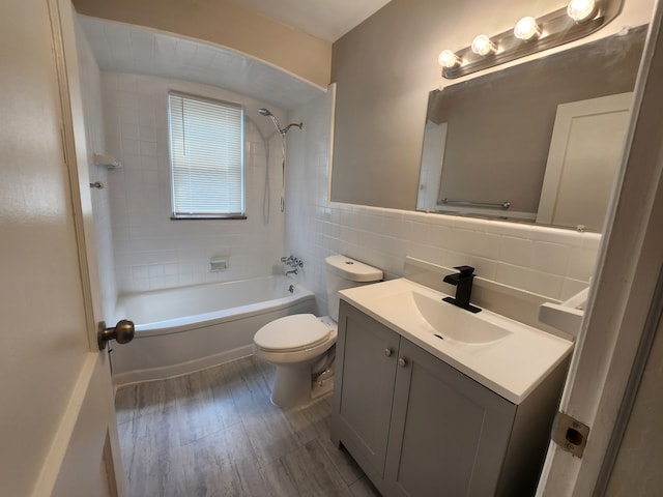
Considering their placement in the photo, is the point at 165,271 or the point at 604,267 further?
the point at 165,271

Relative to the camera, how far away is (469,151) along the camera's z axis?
1308mm

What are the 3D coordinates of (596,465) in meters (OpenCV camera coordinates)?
(0.37, 0.30, 0.39)

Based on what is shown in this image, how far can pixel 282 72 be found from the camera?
198 centimetres

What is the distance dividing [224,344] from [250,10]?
2264mm

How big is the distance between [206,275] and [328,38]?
90.9 inches

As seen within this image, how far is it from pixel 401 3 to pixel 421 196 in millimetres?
1090

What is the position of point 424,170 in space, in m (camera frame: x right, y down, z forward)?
(0.50, -0.42, 1.51)

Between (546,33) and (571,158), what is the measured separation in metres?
0.49

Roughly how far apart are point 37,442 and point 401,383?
39.2 inches

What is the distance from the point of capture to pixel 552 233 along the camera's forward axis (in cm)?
104

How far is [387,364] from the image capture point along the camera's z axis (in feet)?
3.69

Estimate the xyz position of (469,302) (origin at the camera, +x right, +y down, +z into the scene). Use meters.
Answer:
(0.64, 0.25, 1.29)

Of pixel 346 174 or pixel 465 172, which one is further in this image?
pixel 346 174

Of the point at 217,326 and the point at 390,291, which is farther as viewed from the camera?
the point at 217,326

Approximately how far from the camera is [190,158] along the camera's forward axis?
2.52 metres

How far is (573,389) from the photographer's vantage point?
405 mm

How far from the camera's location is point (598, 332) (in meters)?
0.37

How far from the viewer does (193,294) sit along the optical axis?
2668 millimetres

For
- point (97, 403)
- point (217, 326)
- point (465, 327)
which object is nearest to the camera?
point (97, 403)

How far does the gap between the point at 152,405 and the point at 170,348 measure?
0.35m

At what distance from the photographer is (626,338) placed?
0.35 metres

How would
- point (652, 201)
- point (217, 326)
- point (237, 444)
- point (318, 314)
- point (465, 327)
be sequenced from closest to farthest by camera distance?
point (652, 201) < point (465, 327) < point (237, 444) < point (217, 326) < point (318, 314)
